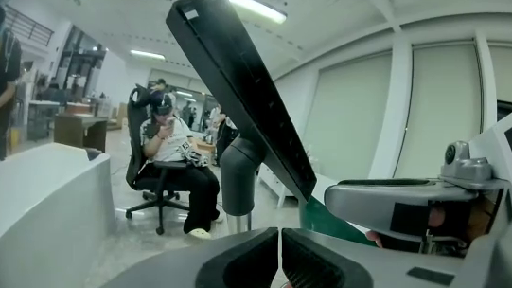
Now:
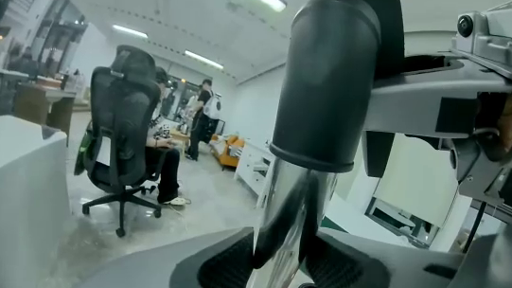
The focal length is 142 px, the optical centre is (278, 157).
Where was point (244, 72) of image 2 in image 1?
hidden
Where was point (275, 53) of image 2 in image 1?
[285, 59]
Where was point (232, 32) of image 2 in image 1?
hidden
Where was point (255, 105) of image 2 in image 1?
hidden
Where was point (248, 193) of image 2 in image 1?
[270, 195]
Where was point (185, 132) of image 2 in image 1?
[211, 142]
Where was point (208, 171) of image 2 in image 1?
hidden
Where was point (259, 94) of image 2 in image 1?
hidden
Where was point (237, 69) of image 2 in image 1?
hidden
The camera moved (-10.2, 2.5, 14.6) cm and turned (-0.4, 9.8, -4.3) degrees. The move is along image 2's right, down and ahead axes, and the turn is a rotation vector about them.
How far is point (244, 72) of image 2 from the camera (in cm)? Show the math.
In image 1: hidden, so can't triangulate
Depth ≈ 431.2 cm
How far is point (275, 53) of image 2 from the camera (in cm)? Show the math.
In image 1: (285, 59)
Lens distortion: too large to triangulate
Depth ≈ 299.9 cm
